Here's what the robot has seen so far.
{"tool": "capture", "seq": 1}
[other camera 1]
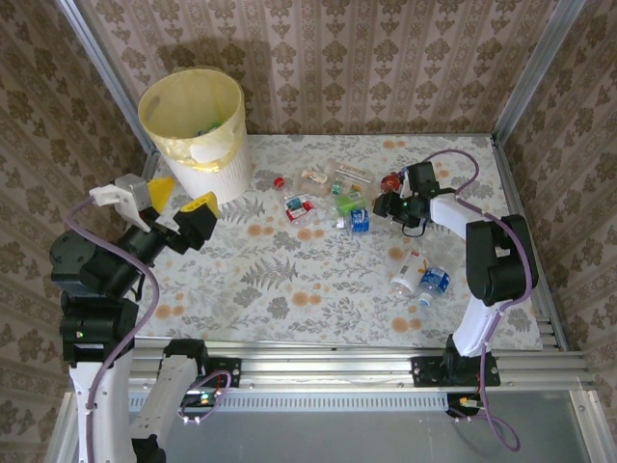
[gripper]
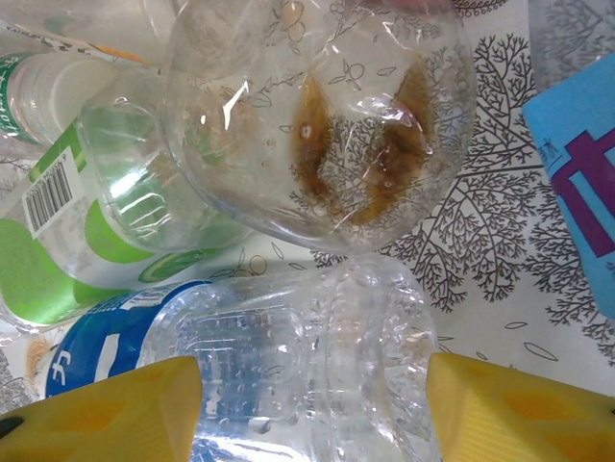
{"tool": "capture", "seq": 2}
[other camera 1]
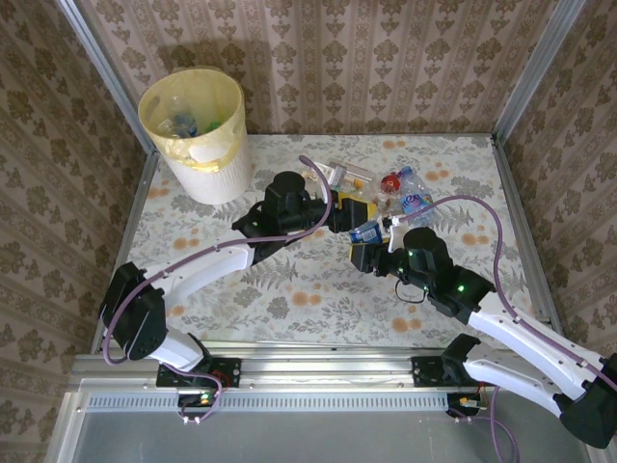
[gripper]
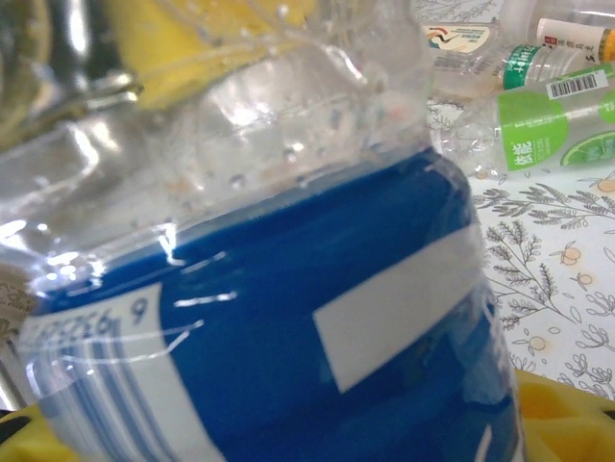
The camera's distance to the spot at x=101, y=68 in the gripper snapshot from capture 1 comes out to 0.14 metres.
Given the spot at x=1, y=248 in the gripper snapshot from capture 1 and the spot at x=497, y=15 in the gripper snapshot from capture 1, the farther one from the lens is the spot at x=1, y=248 in the gripper snapshot from capture 1.
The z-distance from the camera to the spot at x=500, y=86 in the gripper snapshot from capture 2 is 0.33 metres.
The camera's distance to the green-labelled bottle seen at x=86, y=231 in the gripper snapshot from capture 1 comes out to 0.11 metres.
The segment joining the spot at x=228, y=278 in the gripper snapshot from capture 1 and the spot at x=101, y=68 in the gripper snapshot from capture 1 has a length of 0.10 metres.
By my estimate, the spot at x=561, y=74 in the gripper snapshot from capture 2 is 0.29 metres from the camera.
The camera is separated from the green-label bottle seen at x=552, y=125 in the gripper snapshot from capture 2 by 0.26 metres.
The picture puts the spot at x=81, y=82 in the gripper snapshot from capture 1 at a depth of 0.14 metres.
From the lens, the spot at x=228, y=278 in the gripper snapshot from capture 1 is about 0.16 metres away.
